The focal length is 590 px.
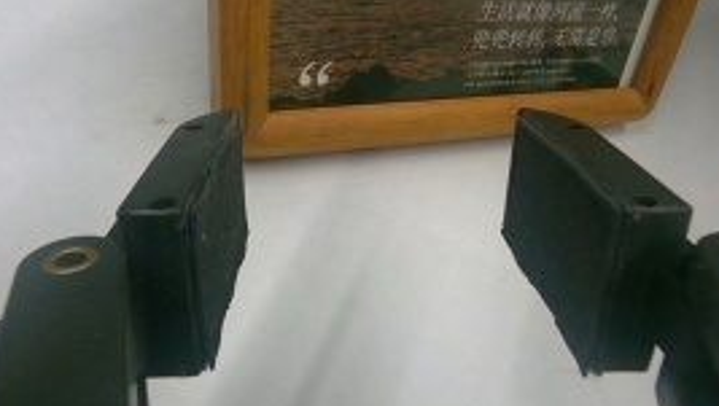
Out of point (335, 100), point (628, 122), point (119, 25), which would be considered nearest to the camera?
point (335, 100)

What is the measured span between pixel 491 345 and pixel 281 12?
112mm

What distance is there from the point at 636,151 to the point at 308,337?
15.9 cm

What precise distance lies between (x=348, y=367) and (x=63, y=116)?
11.4 centimetres

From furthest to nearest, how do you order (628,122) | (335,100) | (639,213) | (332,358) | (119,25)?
(628,122)
(119,25)
(335,100)
(332,358)
(639,213)

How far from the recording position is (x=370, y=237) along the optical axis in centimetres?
18.1

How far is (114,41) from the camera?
198 mm

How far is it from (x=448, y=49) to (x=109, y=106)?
11.0 cm

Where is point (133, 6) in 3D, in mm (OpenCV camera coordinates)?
(-83, -72, 209)

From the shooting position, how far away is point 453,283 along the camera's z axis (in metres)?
0.181

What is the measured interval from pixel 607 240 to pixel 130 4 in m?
0.193

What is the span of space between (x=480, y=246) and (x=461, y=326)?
30 millimetres

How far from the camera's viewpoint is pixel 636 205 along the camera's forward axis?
0.253 feet

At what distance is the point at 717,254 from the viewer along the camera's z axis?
7.4 centimetres

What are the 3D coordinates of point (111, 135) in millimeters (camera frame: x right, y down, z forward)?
(-76, -21, 177)

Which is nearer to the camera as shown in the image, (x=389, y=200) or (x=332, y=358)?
(x=332, y=358)

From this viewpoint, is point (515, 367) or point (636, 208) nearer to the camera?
point (636, 208)

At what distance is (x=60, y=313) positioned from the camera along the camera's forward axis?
6.5 cm

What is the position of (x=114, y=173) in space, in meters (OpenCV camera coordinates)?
(-0.072, -0.009, 0.170)

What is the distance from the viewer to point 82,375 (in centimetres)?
5.7

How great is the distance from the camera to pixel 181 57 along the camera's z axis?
0.662 feet

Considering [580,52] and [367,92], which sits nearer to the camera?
[367,92]

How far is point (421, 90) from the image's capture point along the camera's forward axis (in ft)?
0.627
